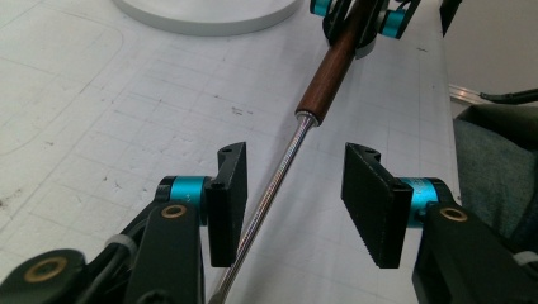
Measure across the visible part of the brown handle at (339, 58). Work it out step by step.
Real size ≈ 1.5 cm
Edges: (328, 52), (349, 64)
Apparent size = √((349 - 328)² + (64 - 52)²) = 24 px
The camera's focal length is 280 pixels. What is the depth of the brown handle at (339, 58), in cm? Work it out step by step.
Depth = focal length · real size / apparent size = 280 · 1.5 / 24 = 17.5 cm
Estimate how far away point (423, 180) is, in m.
0.081
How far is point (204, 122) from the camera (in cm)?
19.5
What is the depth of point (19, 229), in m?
0.144
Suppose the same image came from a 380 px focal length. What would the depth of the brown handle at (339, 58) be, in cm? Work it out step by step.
Depth = focal length · real size / apparent size = 380 · 1.5 / 24 = 23.8 cm
